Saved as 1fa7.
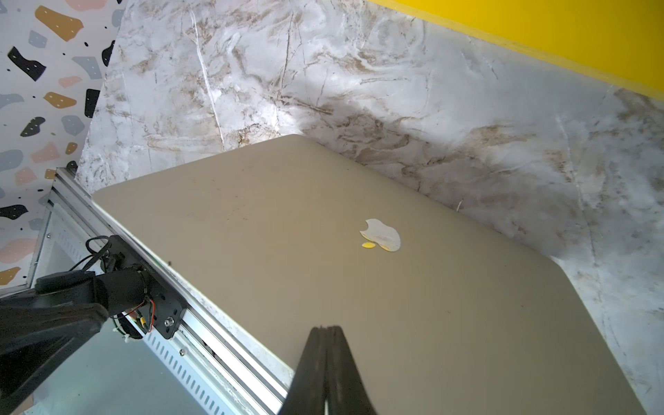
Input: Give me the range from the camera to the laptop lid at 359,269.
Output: ~119mm
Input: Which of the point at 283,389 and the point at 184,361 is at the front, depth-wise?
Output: the point at 283,389
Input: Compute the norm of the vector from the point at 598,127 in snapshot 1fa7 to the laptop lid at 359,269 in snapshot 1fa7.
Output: ~270mm
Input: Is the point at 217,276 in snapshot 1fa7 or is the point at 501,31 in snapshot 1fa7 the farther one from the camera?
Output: the point at 501,31 in snapshot 1fa7
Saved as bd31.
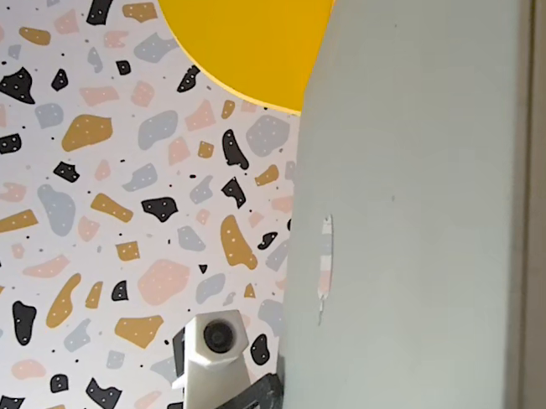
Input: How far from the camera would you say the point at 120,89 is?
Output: ~864mm
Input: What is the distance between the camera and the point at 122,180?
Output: ~859mm
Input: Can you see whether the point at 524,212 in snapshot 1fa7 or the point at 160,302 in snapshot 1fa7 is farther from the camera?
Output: the point at 160,302 in snapshot 1fa7
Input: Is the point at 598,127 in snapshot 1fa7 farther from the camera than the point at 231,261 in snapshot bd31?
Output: no
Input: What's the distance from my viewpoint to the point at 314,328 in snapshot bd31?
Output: ~235mm
